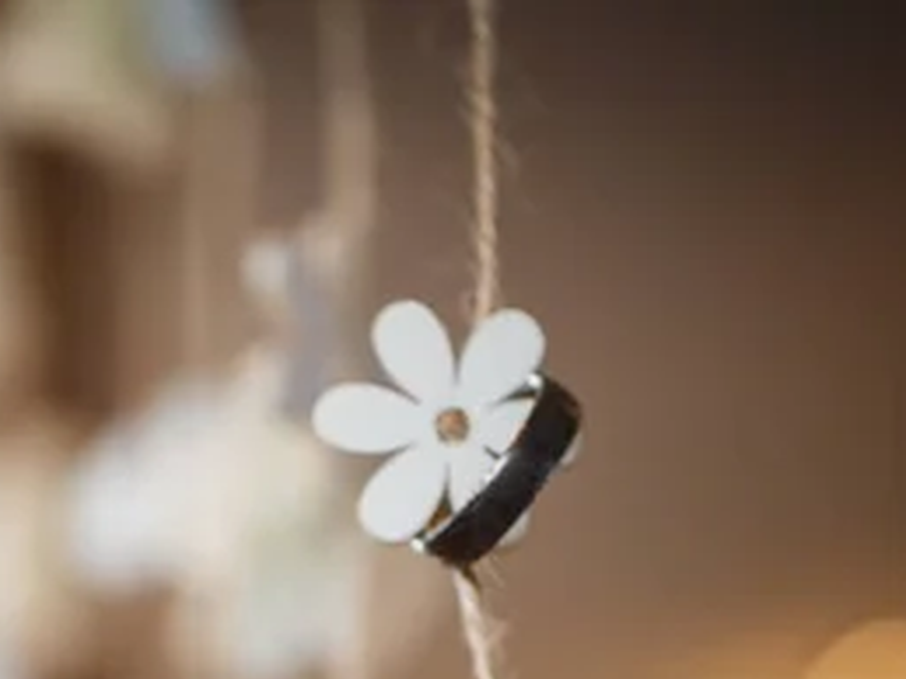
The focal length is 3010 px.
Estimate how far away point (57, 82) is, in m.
0.44
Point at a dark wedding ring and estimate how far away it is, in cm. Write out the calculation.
Position in the image: (512, 481)
Opposite edges: (449, 561), (571, 397)
Size in pixels = sqrt((571 - 449)^2 + (561 - 397)^2) = 204 px
Actual size ≈ 2.2 cm
Distance = focal length * actual size / size in pixels = 3010 * 2.2 / 204 = 32.5 cm
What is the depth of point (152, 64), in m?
0.42
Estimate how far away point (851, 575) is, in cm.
34.3
